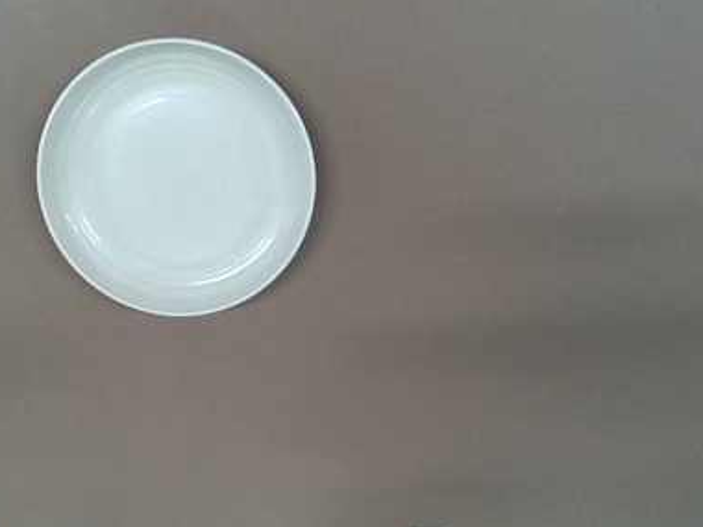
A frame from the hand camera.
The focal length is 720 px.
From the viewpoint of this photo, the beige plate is 53 cm away.
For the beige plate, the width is 20 cm.
